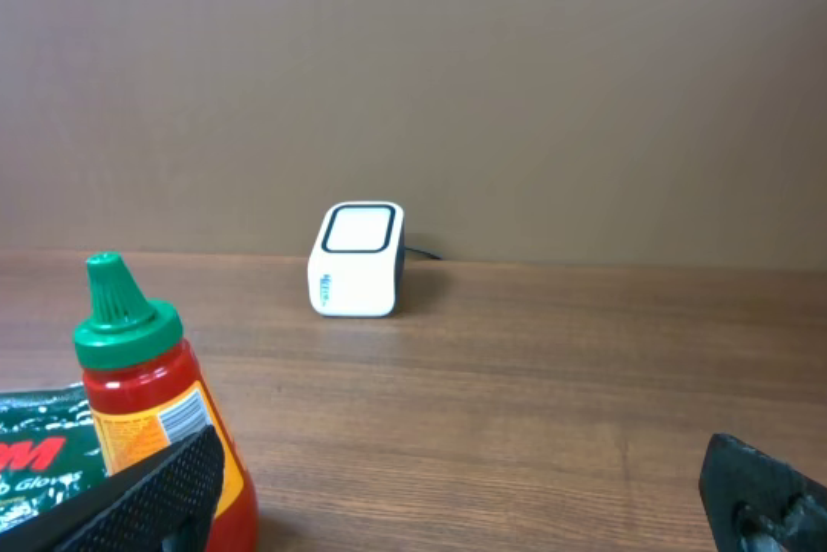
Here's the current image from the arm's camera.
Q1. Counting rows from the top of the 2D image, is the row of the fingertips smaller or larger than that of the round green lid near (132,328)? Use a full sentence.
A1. The row number is larger for the fingertips.

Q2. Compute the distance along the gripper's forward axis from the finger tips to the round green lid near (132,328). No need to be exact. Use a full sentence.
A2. The forward offset of the round green lid near (132,328) from the gripper's fingertips along the gripper's pointing direction is 11 cm.

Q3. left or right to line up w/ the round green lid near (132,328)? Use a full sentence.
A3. The lateral correction needed for the round green lid near (132,328) is to the left.

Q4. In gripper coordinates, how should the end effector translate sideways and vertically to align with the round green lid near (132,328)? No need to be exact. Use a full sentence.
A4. Aligning the claw with the round green lid near (132,328) in the gripper frame takes 14 cm left and 4 cm down.

